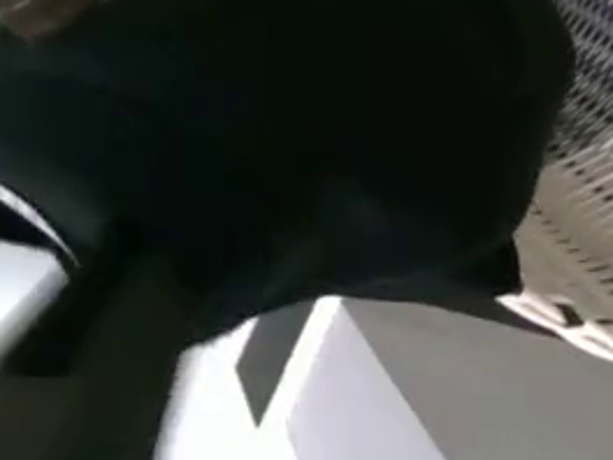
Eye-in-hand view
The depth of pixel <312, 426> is 0.61m.
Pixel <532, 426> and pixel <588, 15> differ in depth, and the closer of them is pixel <588, 15>.
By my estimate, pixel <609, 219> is 0.34m from the camera.
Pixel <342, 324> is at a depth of 0.61m.
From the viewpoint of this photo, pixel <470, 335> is 0.64m away.
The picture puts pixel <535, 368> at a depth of 0.62m.
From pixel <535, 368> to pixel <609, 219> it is 0.31m.
